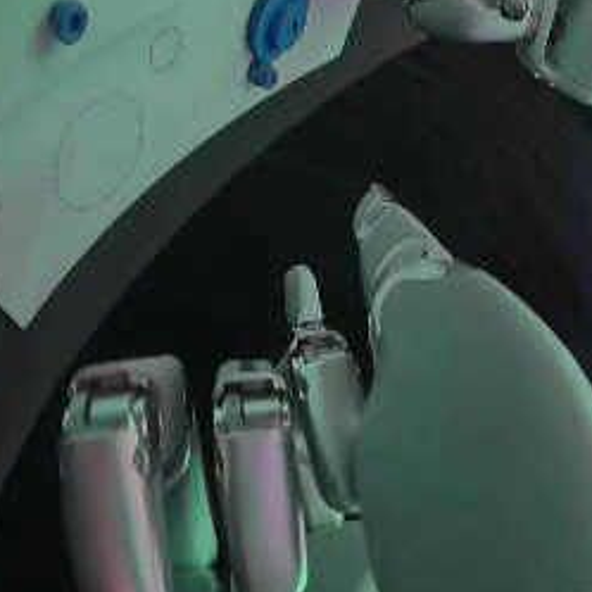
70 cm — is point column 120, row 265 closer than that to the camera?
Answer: yes
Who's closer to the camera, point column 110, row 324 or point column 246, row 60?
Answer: point column 246, row 60
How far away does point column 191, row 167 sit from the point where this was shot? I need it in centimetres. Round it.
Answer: about 32 cm
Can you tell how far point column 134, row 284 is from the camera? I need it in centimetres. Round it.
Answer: about 33 cm
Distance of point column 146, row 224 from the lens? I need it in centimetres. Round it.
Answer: about 30 cm
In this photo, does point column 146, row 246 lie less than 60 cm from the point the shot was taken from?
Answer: yes
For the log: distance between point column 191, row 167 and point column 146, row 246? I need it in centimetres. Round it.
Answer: about 8 cm
